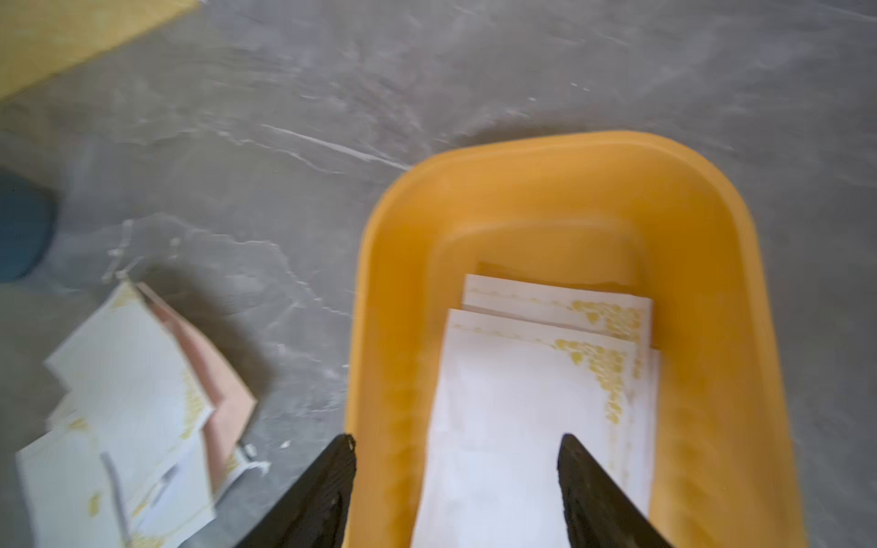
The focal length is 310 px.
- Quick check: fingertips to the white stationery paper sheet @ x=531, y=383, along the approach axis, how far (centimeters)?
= 7.1
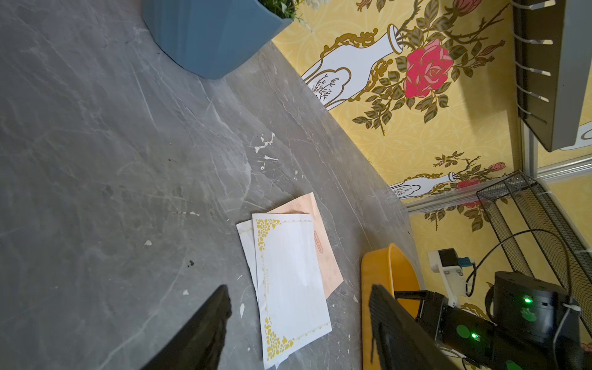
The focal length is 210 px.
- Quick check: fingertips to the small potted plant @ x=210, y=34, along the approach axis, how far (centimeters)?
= 17.2
